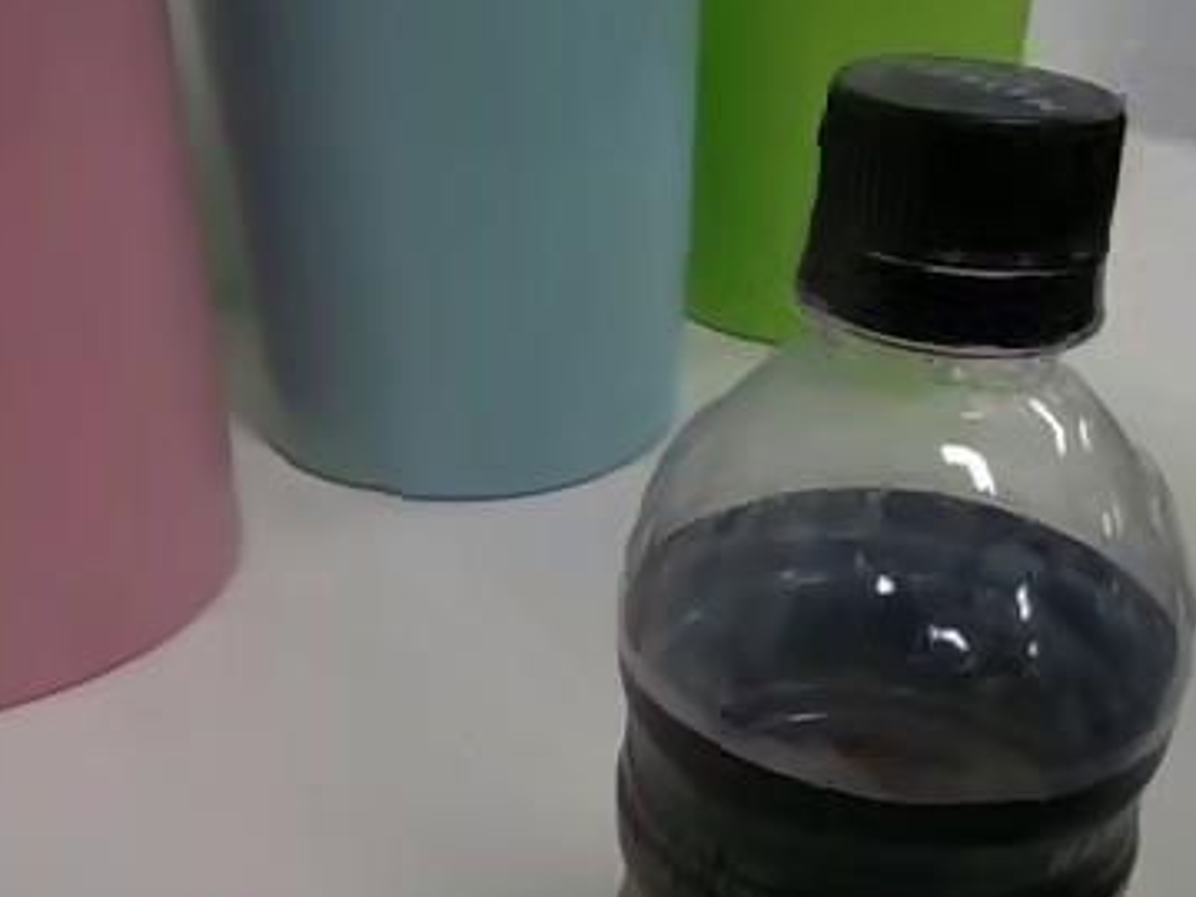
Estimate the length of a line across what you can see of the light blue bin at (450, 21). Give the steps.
True span ≈ 14.2 cm
Edge pixels: (215, 82), (693, 104)
Span in the image = √((693 - 215)² + (104 - 82)²) = 479 px
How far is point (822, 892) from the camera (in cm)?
14.5
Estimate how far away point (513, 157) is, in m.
0.373
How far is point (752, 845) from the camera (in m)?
0.146
